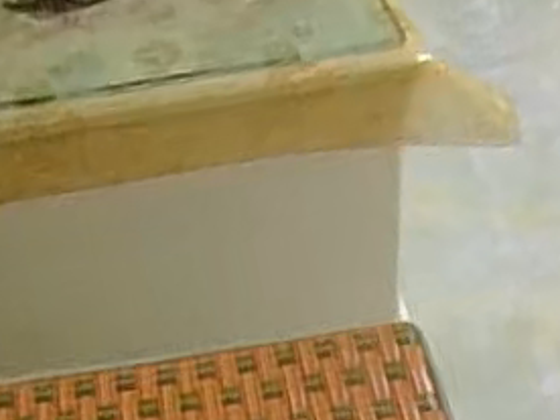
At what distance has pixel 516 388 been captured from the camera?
56.39 inches

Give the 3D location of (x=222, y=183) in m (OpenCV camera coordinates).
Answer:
(-0.069, -0.031, 1.356)

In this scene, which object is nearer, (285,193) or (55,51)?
(55,51)

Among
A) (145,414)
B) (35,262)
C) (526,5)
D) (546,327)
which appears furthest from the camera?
(526,5)

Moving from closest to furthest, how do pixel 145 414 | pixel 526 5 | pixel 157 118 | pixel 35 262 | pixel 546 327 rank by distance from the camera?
1. pixel 145 414
2. pixel 157 118
3. pixel 35 262
4. pixel 546 327
5. pixel 526 5

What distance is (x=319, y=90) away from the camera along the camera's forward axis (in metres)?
1.09

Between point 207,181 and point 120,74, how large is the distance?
10.36 inches

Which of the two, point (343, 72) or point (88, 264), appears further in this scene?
point (88, 264)

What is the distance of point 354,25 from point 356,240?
0.971 ft

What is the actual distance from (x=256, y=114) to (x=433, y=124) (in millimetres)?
173

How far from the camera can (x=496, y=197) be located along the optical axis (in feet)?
5.64

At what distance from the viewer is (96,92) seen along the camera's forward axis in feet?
3.51

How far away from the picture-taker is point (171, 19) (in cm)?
119.9

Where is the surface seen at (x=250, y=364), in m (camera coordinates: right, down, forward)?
(-0.022, 0.114, 0.842)

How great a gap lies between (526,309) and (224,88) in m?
0.65

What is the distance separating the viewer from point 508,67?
6.963 feet

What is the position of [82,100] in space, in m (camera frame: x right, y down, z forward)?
(-0.188, -0.104, 1.071)

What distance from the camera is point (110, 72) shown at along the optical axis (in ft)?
3.72

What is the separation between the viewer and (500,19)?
223.1 cm

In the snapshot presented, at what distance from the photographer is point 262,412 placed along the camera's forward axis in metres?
0.81

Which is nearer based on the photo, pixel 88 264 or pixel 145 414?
pixel 145 414

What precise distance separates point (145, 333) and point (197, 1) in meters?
0.41

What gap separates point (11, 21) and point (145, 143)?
0.840ft
